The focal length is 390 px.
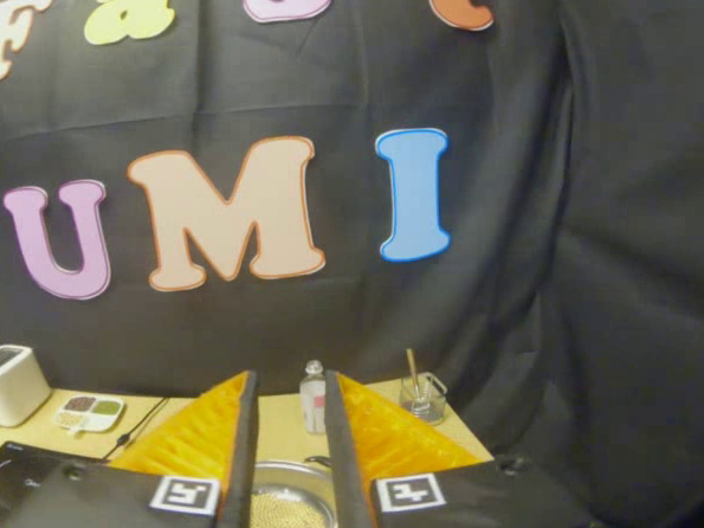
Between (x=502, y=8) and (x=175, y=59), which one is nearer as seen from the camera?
(x=175, y=59)

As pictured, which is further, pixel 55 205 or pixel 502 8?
pixel 502 8

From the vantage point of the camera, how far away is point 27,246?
2.177 feet

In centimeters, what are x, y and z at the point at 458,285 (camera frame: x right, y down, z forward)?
(26.4, 6.6, 91.7)

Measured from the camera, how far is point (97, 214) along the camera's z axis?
69.0 cm

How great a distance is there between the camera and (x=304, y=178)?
78.3 centimetres

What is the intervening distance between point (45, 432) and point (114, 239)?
0.558 meters

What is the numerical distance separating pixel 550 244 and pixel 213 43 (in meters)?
1.016

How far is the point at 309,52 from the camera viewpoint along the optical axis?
0.732 metres

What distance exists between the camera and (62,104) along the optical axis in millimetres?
618

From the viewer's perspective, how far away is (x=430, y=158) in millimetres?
842

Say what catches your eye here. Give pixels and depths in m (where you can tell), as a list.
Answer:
- bottle (314,400): 0.696 m
- pot (288,525)

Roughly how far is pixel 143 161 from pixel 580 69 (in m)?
1.168

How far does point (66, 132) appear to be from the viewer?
2.086 ft

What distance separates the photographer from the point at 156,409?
0.773m

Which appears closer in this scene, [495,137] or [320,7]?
[320,7]

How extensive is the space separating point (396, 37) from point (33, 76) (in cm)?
94.0

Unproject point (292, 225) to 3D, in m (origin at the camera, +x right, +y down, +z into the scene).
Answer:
(-0.125, -0.092, 0.796)
